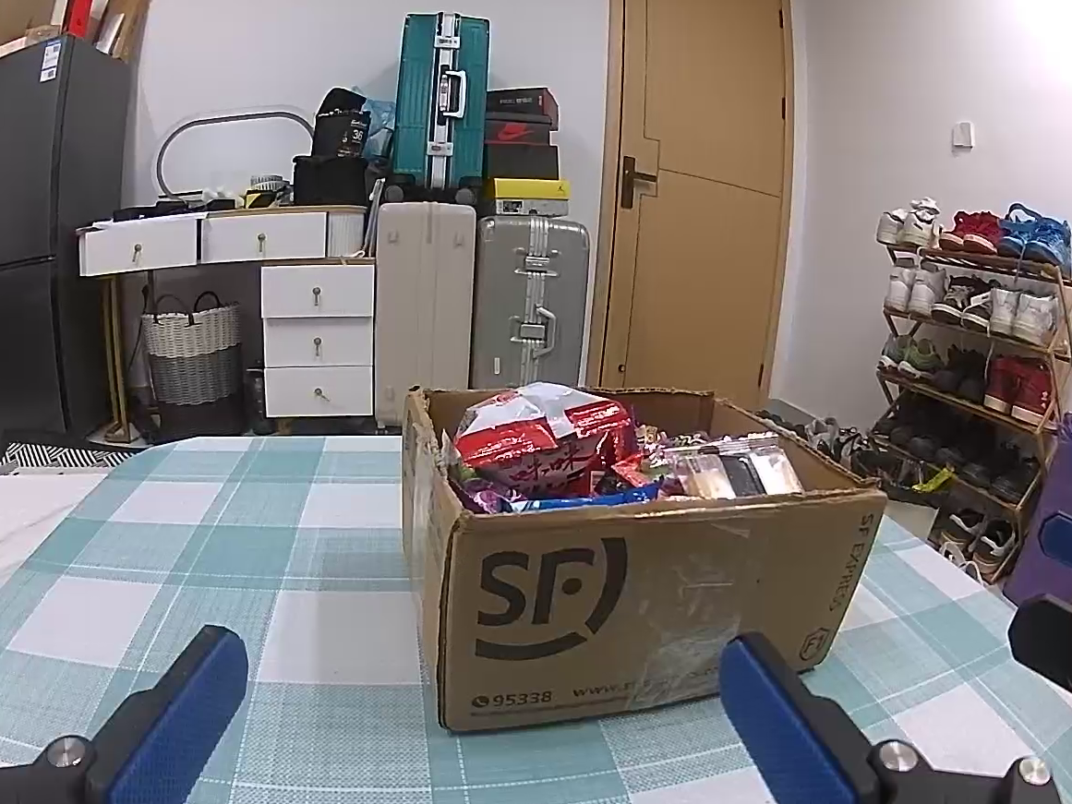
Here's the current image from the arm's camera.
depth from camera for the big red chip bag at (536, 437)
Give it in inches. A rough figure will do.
Relative to the camera, the big red chip bag at (536, 437) sits at a depth of 12 in.
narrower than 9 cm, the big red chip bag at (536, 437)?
Yes
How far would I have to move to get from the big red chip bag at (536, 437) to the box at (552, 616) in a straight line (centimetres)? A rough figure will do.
The box at (552, 616) lies at a distance from the big red chip bag at (536, 437) of about 10 cm.
